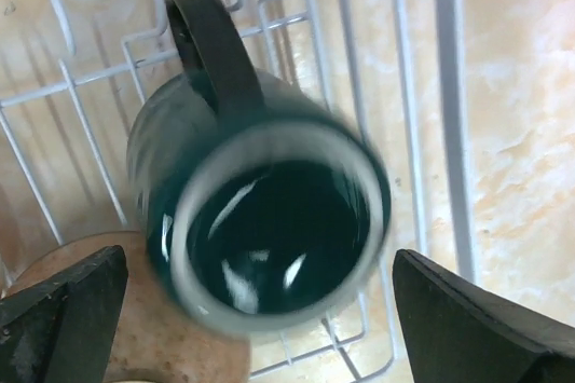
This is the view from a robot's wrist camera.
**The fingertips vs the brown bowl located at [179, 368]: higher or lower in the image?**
Higher.

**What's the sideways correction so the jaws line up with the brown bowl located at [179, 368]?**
Left 3.1cm.

